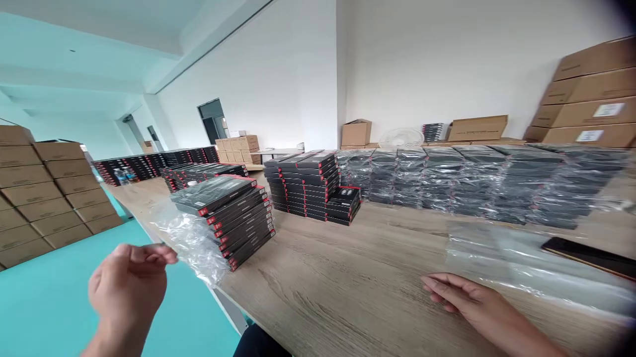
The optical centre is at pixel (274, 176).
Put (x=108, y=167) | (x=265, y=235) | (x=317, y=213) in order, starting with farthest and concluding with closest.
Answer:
(x=108, y=167)
(x=317, y=213)
(x=265, y=235)

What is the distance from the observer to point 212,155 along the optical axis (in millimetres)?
2079

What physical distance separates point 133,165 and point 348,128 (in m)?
2.685

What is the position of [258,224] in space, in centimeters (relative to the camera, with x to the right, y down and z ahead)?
(-4.4, 18.1, 44.6)

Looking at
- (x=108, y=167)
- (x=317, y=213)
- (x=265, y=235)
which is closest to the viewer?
(x=265, y=235)

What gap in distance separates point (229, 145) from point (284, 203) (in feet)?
12.109

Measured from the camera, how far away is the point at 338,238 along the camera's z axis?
48.7 centimetres

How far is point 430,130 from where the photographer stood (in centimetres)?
188.7

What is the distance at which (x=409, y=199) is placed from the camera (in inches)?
23.43

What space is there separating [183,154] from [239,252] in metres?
1.749

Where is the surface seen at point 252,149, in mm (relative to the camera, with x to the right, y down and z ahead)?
(-509, -830, 3805)

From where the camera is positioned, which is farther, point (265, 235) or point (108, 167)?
point (108, 167)

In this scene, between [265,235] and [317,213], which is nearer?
[265,235]

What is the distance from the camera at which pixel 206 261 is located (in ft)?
1.132

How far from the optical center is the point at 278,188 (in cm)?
63.6

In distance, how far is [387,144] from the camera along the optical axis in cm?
146.8

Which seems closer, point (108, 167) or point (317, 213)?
point (317, 213)

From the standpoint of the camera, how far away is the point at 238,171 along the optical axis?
0.788 meters

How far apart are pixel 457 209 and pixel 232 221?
0.721m

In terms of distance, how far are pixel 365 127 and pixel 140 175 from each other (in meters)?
2.854

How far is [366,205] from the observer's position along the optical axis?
2.114 feet

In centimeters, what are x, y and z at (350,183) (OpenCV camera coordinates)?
(33.5, 4.6, 69.2)

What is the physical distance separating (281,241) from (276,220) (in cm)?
13.3
